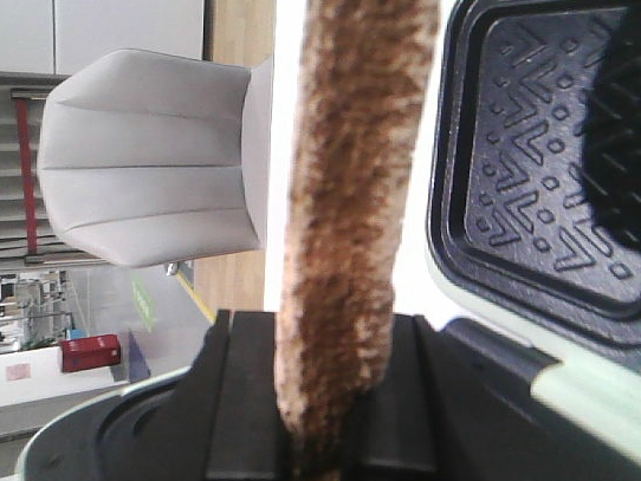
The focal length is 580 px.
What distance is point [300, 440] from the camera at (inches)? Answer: It's about 3 in away.
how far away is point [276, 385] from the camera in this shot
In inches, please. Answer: Point [276, 385] sits about 4 in away.
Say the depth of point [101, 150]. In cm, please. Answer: About 137 cm.
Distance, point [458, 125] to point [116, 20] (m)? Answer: Best guess: 2.84 m.
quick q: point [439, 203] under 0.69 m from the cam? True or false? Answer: true
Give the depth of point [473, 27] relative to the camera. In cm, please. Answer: Point [473, 27] sits about 26 cm away.
